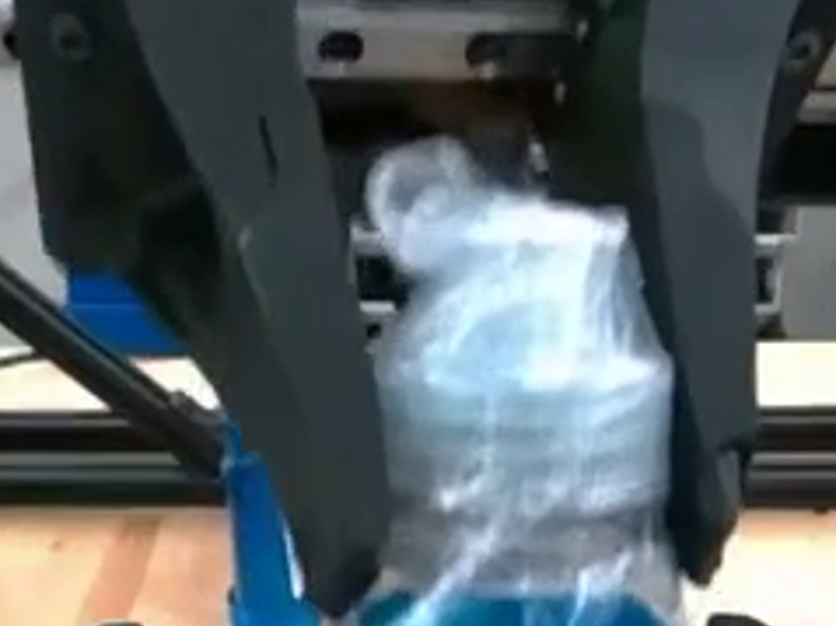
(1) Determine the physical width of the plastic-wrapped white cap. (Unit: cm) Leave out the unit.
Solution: 2.7
